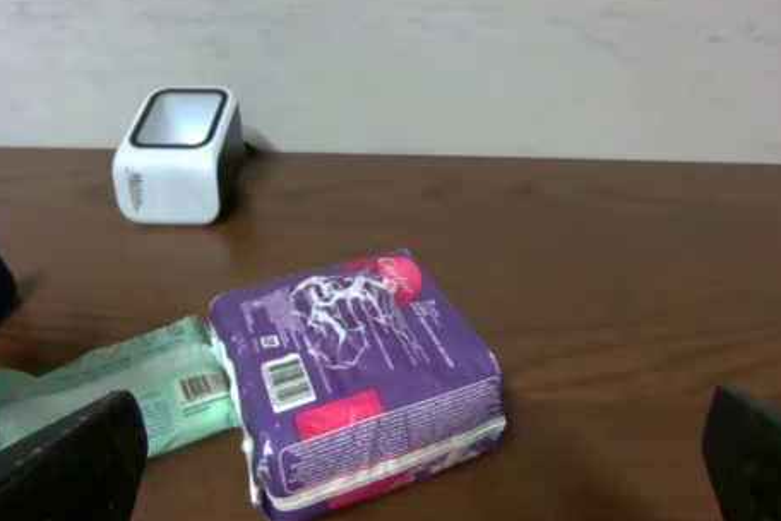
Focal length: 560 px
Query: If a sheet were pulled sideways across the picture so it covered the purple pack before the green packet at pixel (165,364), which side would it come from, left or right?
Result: Right
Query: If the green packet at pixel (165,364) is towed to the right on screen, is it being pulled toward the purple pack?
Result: Yes
